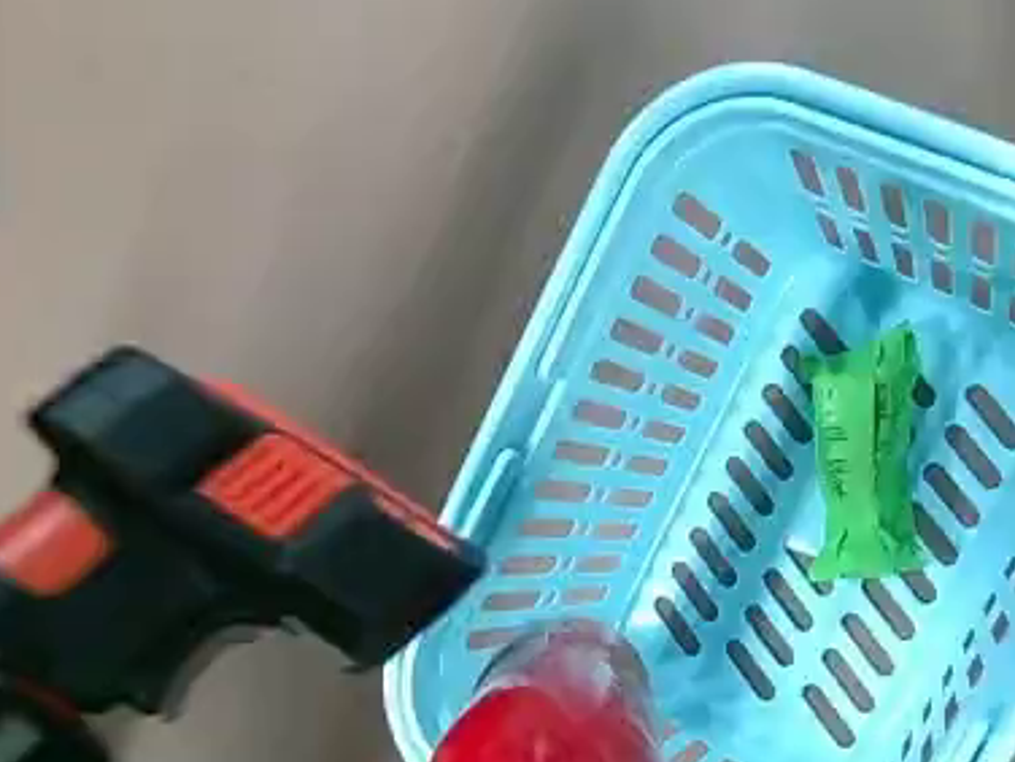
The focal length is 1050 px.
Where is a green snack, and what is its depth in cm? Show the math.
Pixel: (862, 390)
Edge pixels: (862, 348), (868, 577)
Apparent span = sqrt((868 - 862)**2 + (577 - 348)**2) = 229 px
Actual span ~ 11.3 cm
Distance from the camera = focal length * actual span / apparent span = 1050 * 11.3 / 229 = 51.8 cm
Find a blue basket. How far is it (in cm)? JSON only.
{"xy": [778, 214], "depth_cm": 49.1}
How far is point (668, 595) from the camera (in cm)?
58.8
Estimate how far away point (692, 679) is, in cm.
58.2
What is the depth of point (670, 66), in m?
0.587
